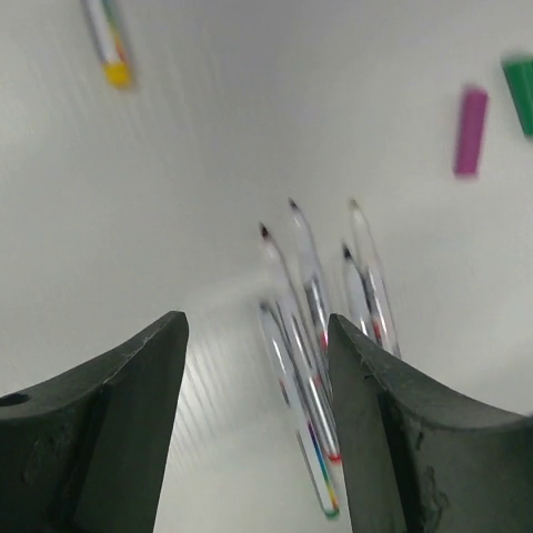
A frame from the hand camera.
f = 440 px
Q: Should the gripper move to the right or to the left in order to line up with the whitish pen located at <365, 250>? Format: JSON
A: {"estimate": "right"}
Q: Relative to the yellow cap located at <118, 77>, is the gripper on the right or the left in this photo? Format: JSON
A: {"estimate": "right"}
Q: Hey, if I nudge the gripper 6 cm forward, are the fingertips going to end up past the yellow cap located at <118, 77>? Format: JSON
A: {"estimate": false}
